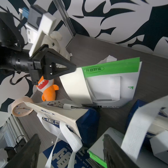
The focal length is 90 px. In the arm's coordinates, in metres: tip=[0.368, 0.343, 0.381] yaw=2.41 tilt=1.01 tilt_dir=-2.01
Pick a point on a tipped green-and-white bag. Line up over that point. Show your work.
Tipped green-and-white bag: at (112, 85)
Spot straight below the gripper: (111, 138)
Error right in the image: about 0.041 m
Error up in the image: about 0.122 m
Image right, in the arm's axes = (cos(yaw), sin(yaw)) = (cos(2.41), sin(2.41)) = (-0.744, 0.668)
Image up, in the arm's axes = (-sin(yaw), cos(yaw)) = (-0.668, -0.744)
Move = error right * image right + error up * image up = 0.041 * (-0.744, 0.668) + 0.122 * (-0.668, -0.744) = (-0.112, -0.063) m
Target = tip + move = (0.368, 0.343) + (-0.112, -0.063) = (0.256, 0.280) m
Length of the move = sqrt((-0.112)^2 + (-0.063)^2) = 0.129 m
Lined up to begin with (within 0.02 m)? 0.129 >= 0.02, so no
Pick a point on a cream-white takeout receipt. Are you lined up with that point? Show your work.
Cream-white takeout receipt: at (75, 87)
Spot straight below the gripper: (111, 138)
Error right in the image: about -0.062 m
Error up in the image: about 0.130 m
Image right, in the arm's axes = (cos(yaw), sin(yaw)) = (cos(2.41), sin(2.41)) = (-0.744, 0.668)
Image up, in the arm's axes = (-sin(yaw), cos(yaw)) = (-0.668, -0.744)
Move = error right * image right + error up * image up = -0.062 * (-0.744, 0.668) + 0.130 * (-0.668, -0.744) = (-0.041, -0.138) m
Target = tip + move = (0.368, 0.343) + (-0.041, -0.138) = (0.327, 0.205) m
Length of the move = sqrt((-0.041)^2 + (-0.138)^2) = 0.144 m
Lined up (within 0.02 m)? 0.144 >= 0.02, so no
